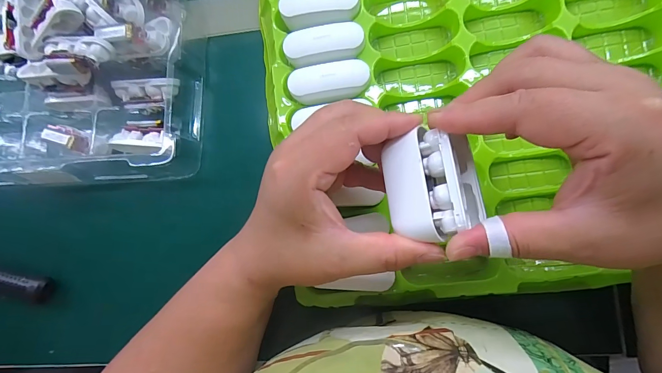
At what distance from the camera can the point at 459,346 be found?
0.197 m

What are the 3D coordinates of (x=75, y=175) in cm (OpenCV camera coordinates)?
(-23.0, -1.0, 30.7)

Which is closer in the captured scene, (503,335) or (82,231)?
(503,335)

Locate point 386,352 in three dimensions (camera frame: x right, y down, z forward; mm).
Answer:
(33, 99, 203)

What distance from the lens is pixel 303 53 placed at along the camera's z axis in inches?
10.88

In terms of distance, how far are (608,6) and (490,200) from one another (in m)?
0.194

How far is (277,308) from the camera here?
0.324 meters

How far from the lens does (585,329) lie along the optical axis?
0.280m

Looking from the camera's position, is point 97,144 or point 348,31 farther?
point 97,144

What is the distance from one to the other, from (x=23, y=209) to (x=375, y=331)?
0.352m

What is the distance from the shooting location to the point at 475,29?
29.4 cm

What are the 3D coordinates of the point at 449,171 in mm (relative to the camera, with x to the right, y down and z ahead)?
(62, -8, 178)

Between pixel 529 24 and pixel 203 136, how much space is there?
301 mm

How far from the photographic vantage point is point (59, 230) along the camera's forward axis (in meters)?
0.324

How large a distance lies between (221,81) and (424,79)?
200 millimetres

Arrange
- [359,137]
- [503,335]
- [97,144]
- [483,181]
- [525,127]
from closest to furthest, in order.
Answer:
[525,127] < [359,137] < [503,335] < [483,181] < [97,144]

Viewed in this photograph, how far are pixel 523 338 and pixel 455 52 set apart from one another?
0.213 metres

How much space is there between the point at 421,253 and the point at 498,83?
0.315 feet

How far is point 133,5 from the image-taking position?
291 millimetres

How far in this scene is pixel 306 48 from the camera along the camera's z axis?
0.904 ft

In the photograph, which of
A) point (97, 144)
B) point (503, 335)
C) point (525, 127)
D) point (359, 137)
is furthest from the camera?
point (97, 144)

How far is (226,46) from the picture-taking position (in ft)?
1.108

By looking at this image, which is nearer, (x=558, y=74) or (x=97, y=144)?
(x=558, y=74)
